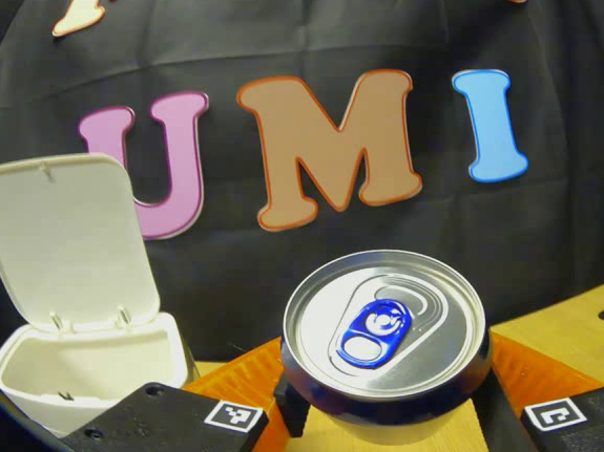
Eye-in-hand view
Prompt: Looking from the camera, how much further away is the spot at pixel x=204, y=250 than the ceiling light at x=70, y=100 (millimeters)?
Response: I can't spot any ceiling light.

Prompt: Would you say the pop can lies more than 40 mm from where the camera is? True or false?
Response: True

